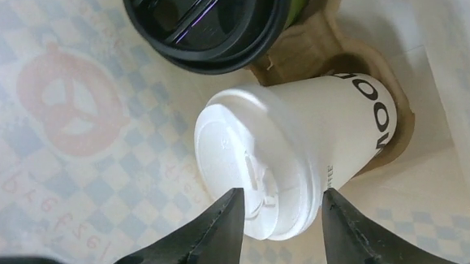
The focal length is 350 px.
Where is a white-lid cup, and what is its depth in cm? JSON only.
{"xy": [291, 136], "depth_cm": 16.1}
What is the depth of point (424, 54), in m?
0.27
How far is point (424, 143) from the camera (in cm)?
29.9
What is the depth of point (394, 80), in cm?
24.8
